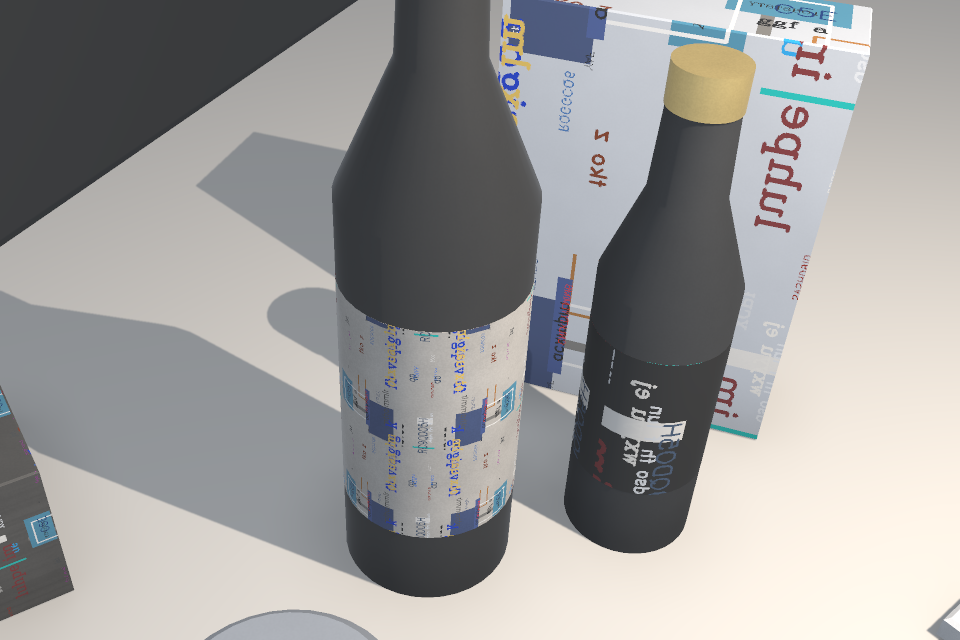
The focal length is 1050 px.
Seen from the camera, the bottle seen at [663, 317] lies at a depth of 40.4cm.
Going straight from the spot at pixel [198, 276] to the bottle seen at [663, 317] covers 34.2cm.
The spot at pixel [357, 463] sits 43.1cm from the camera.
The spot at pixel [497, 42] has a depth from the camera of 94.6cm.
